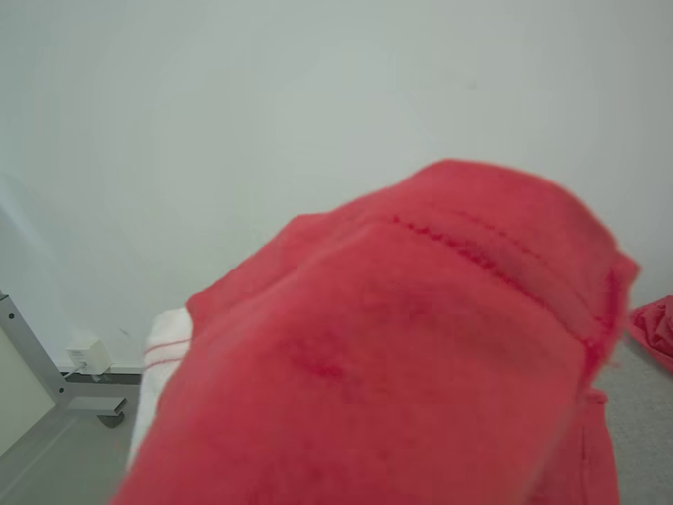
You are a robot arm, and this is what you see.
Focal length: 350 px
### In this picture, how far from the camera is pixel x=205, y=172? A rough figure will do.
66 cm.

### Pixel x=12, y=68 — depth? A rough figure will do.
Looks like 66 cm.

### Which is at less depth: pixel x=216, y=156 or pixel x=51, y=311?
Pixel x=216, y=156 is closer to the camera.

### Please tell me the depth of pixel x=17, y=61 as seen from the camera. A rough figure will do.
I'd estimate 65 cm.

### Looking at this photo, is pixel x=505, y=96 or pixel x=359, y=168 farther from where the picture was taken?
The farther one is pixel x=359, y=168.

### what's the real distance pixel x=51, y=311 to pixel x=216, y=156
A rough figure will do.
~72 cm

